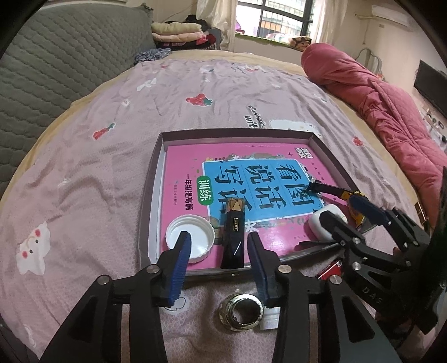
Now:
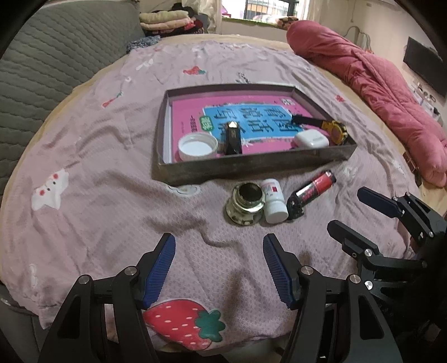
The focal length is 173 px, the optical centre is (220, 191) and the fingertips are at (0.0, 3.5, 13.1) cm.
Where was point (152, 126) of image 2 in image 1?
[139, 186]
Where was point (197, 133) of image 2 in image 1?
[191, 213]
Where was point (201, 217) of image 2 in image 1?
[189, 332]
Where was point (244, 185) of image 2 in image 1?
[240, 301]
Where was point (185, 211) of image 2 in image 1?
[171, 328]
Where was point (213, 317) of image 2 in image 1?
out of view
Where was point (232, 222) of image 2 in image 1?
[223, 331]
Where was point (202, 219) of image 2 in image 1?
[190, 333]
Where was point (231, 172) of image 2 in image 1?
[228, 276]
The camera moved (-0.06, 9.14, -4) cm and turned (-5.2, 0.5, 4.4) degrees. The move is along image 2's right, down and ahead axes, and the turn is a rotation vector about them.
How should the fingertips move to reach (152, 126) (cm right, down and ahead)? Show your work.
In image 1: (139, 186)
Lens distortion: too large to triangulate
Depth by eye ~ 26.4 cm
Right of the camera ~ -11.7 cm
Down from the camera ~ -11.1 cm
From the fingertips = (right, down, depth) - fingertips = (-11.7, -11.1, 26.4) - (0.0, 3.5, 13.1) = (-11.7, -14.6, 13.3) cm
If I closed now, would that point be between the fingertips? no
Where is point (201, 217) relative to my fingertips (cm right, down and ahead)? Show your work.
In image 1: (189, 332)
Lens distortion: too large to triangulate
Depth by eye ~ 16.9 cm
Right of the camera = (x - centre x) * depth / focal length = (201 - 220) * 16.9 / 173 = -1.9 cm
Down from the camera = (y - centre y) * depth / focal length = (217 - 191) * 16.9 / 173 = 2.5 cm
From the fingertips = (right, down, depth) - fingertips = (-1.9, 2.5, 16.9) - (0.0, 3.5, 13.1) = (-1.9, -1.0, 3.8) cm
If I closed now, would that point be between the fingertips? no
